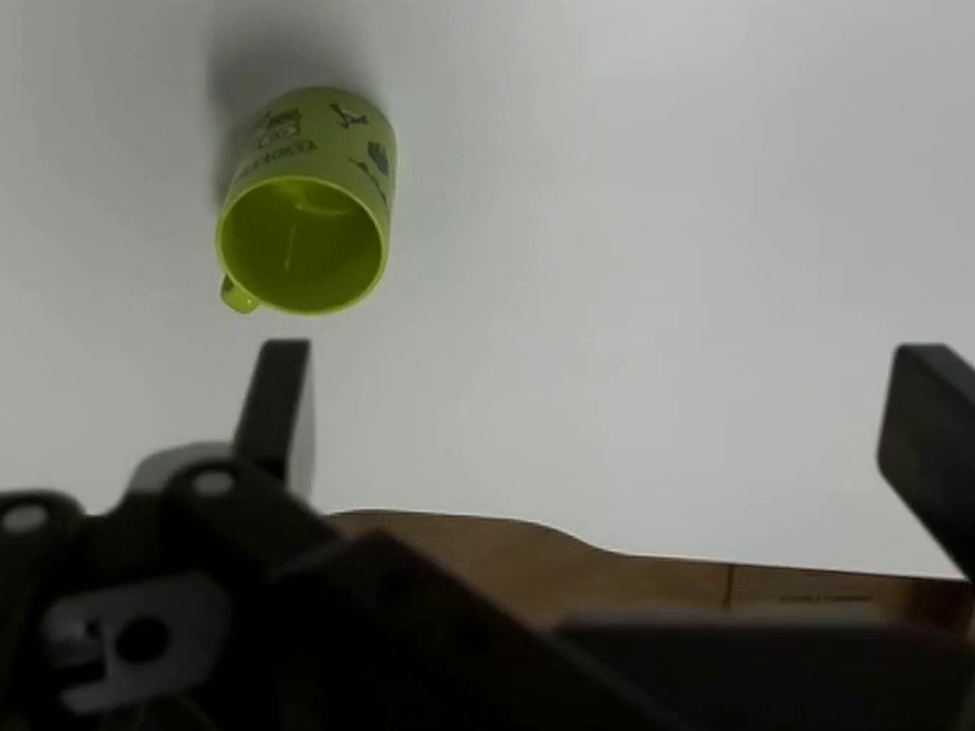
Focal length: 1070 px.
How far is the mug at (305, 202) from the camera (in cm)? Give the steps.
True size ≈ 11.8 cm
Endpoints: (295, 312), (317, 87)
Size in pixels = √((317 - 295)² + (312 - 87)²) = 226 px
Depth = focal length × true size / size in pixels = 1070 × 11.8 / 226 = 55.9 cm
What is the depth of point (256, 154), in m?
0.521
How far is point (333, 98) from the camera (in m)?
0.560
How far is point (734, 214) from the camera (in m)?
0.604
